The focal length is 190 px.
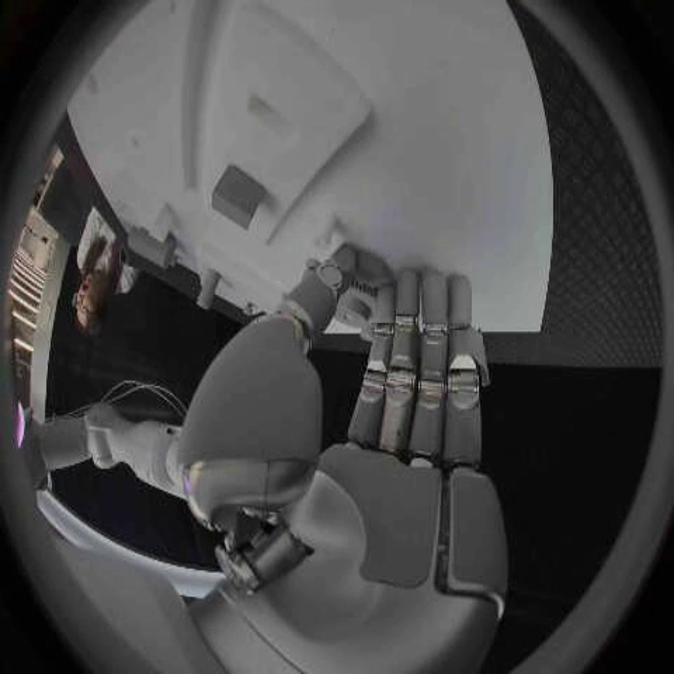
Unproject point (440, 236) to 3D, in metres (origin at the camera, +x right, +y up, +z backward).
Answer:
(0.052, 0.041, -0.083)

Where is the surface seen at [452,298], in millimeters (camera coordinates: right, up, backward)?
(70, 20, -104)

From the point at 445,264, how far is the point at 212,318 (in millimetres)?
1364

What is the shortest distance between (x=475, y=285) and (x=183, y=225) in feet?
0.800

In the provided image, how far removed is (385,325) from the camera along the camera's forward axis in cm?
12.5

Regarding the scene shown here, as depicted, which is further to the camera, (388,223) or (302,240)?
(302,240)

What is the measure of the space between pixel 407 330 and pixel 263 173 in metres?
0.100

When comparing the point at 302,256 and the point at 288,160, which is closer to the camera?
the point at 288,160

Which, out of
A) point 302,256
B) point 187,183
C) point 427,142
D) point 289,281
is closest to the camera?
point 427,142

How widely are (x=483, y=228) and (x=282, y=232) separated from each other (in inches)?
4.70

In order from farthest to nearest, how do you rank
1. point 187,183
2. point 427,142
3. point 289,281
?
1. point 289,281
2. point 187,183
3. point 427,142

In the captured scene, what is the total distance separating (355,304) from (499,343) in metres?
0.154

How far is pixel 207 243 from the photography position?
15.2 centimetres

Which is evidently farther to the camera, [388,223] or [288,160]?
[388,223]

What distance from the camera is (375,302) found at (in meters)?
0.145

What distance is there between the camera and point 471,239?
7.6 cm

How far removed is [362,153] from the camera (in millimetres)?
61

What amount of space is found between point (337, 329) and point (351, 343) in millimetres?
65

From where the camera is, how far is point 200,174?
0.079 m

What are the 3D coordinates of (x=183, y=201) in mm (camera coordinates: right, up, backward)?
(-119, 84, -103)

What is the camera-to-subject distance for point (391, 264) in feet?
0.384

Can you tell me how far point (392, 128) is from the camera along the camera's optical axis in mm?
49

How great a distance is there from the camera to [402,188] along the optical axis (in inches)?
2.74
